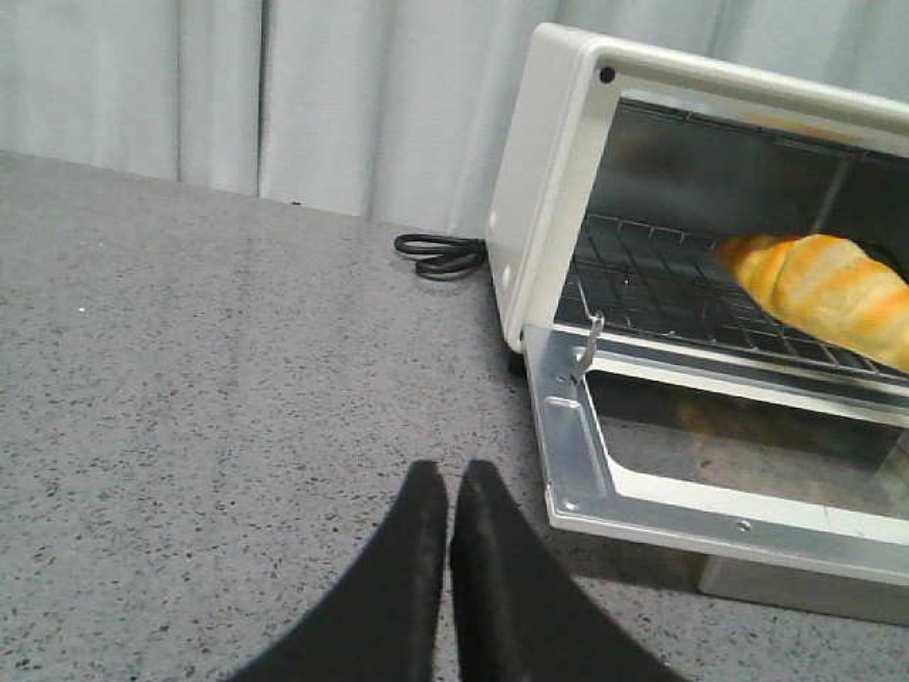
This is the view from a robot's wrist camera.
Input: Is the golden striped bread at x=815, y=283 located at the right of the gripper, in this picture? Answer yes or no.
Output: Yes.
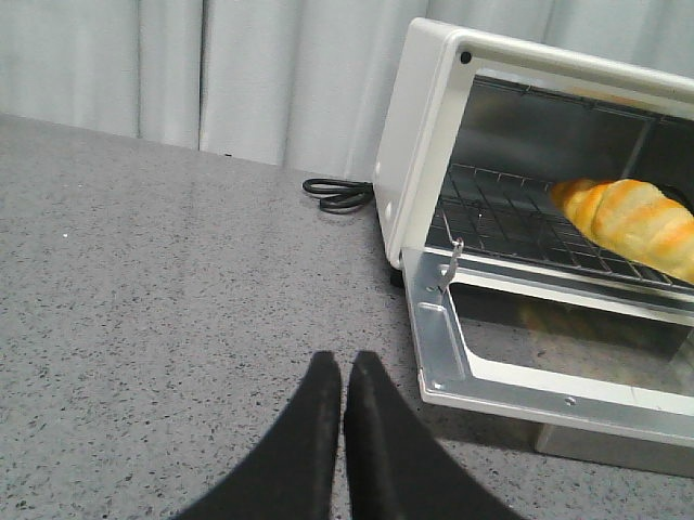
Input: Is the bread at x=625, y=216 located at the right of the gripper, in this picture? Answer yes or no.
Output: Yes.
